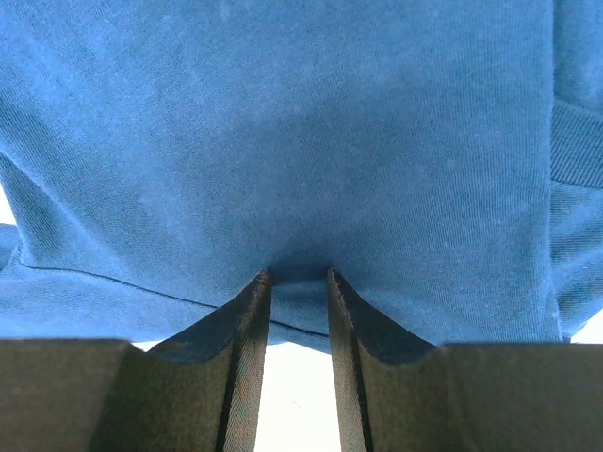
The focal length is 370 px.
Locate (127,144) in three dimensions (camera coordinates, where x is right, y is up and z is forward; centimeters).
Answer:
(-6.1, 3.0, 12.8)

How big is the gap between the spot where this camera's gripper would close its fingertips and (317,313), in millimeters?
19

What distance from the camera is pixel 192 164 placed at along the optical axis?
5.03 inches

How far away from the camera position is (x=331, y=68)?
0.11 m

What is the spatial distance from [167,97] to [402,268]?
10.0 cm

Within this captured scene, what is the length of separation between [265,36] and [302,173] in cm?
4.3

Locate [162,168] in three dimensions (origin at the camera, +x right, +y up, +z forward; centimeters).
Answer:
(-4.9, 2.2, 13.0)

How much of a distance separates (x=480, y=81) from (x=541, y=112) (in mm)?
20

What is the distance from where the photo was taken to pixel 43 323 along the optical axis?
180 millimetres

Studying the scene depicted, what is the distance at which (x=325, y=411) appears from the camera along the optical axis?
0.677 ft

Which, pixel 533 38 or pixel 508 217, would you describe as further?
pixel 508 217

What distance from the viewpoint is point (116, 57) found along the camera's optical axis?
0.11 m

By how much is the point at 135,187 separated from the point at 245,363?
0.09 metres

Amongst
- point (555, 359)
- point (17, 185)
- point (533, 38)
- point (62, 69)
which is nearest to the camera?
point (555, 359)

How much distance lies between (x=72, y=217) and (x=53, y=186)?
0.01 metres

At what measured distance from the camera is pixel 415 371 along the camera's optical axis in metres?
0.04

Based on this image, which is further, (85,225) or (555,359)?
(85,225)

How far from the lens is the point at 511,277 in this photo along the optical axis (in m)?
0.13

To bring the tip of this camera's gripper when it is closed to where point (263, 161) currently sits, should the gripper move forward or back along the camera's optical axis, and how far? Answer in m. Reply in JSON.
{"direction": "back", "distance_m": 0.026}

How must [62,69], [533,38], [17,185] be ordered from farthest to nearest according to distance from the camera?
1. [17,185]
2. [62,69]
3. [533,38]

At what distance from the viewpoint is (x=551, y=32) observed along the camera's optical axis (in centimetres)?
9.4

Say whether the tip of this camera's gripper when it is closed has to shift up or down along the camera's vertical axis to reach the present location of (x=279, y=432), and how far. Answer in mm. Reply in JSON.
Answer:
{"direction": "down", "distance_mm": 107}

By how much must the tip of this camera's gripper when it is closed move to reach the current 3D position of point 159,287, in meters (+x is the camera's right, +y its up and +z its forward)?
(-0.060, -0.006, 0.010)

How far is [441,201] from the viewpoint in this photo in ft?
0.40

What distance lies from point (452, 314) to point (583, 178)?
0.07 m

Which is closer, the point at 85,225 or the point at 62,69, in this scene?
the point at 62,69

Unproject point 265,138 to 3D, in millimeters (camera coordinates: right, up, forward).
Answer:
(-12, 29, 119)
